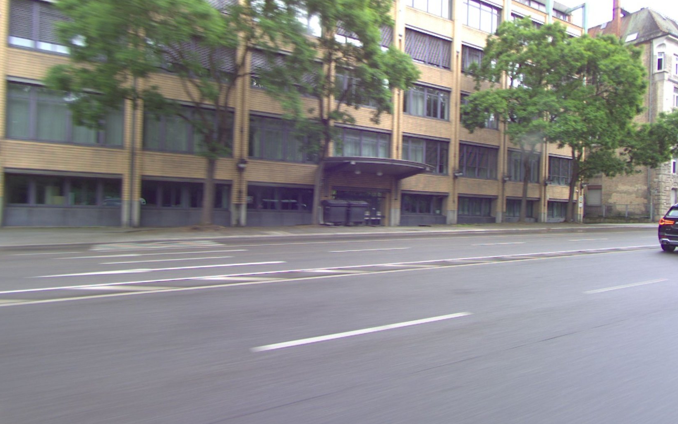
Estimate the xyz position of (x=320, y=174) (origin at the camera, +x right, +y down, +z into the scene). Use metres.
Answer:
(-1.26, -2.44, 27.51)

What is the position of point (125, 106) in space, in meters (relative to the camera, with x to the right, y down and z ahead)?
(-11.44, -5.44, 21.71)

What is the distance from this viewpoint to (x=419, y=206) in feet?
121

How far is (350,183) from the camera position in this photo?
28942mm

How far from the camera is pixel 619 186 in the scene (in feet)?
144

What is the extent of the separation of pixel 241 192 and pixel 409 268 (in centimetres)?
1809

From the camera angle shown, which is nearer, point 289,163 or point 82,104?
point 82,104

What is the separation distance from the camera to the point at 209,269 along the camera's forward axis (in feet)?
26.8

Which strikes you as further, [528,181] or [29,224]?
[528,181]

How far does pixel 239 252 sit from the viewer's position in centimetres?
1099

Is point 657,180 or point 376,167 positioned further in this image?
point 657,180

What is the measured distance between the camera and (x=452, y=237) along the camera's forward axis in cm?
1681

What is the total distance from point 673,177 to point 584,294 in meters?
47.6

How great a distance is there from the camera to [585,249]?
41.4ft

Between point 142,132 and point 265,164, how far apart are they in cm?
839

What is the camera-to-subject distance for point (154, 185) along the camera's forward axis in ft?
94.4

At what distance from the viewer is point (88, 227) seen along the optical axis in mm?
20312

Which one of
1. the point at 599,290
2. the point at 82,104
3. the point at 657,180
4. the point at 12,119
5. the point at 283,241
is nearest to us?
the point at 599,290

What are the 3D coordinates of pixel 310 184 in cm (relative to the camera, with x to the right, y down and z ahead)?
(-195, -178, 2742)

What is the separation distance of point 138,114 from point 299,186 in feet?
34.8

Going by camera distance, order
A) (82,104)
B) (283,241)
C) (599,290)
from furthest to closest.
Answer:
(82,104) > (283,241) > (599,290)

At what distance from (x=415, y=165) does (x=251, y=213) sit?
37.7 feet

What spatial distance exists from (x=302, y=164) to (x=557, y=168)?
2816 cm
